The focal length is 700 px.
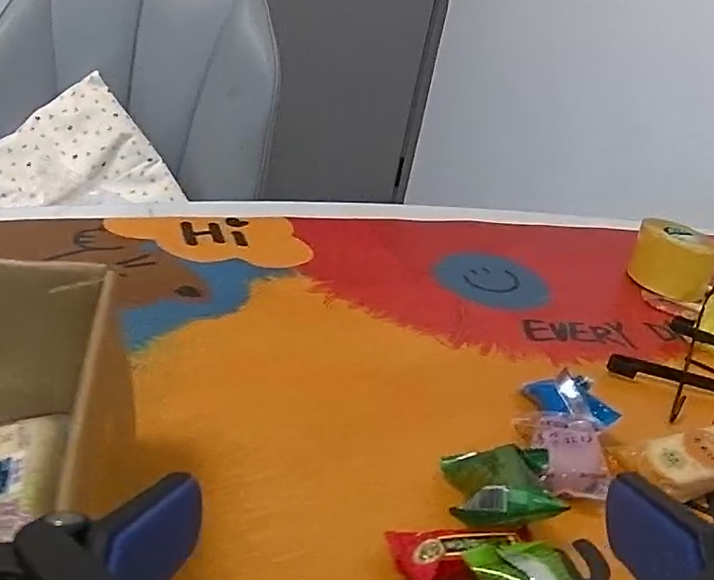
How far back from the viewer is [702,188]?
41.46 inches

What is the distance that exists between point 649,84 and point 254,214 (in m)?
0.904

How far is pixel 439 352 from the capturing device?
449mm

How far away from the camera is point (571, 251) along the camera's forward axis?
636 mm

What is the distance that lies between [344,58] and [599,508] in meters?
1.854

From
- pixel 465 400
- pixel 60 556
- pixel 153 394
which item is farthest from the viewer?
pixel 465 400

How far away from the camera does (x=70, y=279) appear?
273 millimetres

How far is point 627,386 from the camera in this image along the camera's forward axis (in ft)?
1.467

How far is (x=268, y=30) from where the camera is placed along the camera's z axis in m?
0.995

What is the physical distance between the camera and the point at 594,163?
133.7 cm

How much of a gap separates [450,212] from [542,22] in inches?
41.36

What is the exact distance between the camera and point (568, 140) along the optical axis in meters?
1.420

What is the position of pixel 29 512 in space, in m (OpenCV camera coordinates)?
(-0.120, 0.079, 0.225)

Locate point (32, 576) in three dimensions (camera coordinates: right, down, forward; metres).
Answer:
(-0.044, 0.038, 0.081)

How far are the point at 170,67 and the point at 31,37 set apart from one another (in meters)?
0.229

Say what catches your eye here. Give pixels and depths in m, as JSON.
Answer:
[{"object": "blue packet", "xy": [566, 397], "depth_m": 0.384}, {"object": "cracker pack", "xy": [691, 457], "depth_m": 0.353}, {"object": "pink packet", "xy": [561, 453], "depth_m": 0.340}, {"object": "dark green packet", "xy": [497, 472], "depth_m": 0.310}, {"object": "grey chair", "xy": [143, 74], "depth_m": 1.035}, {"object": "yellow tape roll", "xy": [677, 255], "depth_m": 0.566}]

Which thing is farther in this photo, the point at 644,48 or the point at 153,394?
the point at 644,48

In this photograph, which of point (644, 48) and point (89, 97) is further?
point (644, 48)
